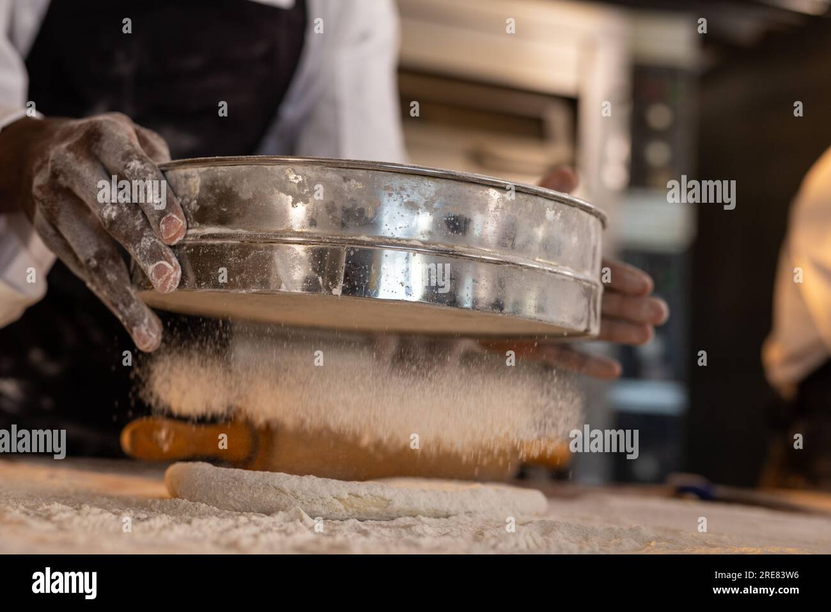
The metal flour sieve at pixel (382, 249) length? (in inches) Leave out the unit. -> 10.5
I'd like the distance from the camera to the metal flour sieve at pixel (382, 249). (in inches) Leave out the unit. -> 27.3
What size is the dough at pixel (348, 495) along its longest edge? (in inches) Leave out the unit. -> 9.5
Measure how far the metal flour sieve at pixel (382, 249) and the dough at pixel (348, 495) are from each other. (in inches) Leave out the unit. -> 6.7
